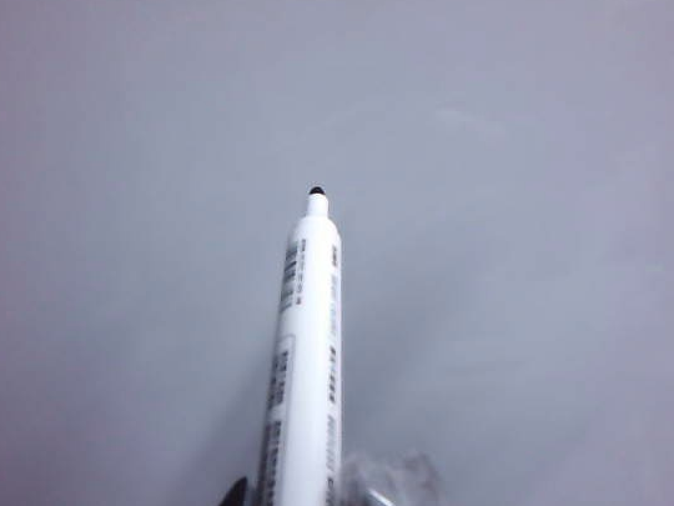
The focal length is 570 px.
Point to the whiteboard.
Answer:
(544, 220)

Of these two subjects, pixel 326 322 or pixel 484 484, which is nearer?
pixel 326 322

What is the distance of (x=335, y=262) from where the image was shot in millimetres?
127

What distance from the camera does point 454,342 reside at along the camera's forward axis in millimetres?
261

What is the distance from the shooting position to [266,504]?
0.09m

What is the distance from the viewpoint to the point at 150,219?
295 mm

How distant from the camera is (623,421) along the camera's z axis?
24.7 centimetres

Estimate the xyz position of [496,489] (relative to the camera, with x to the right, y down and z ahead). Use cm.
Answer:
(8.1, 12.0, 28.5)

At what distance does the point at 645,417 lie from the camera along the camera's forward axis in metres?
0.24

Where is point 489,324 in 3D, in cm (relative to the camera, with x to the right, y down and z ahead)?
(6.9, 3.2, 25.2)

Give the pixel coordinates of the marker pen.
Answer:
[301,384]

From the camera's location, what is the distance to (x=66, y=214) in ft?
1.02

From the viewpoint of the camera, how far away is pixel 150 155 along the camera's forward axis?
0.28 meters

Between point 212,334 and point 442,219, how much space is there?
143 millimetres

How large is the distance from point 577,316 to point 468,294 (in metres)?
0.05

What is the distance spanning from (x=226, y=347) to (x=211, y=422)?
56 millimetres

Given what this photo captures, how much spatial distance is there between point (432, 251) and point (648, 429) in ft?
0.40

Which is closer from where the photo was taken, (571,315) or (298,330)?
(298,330)
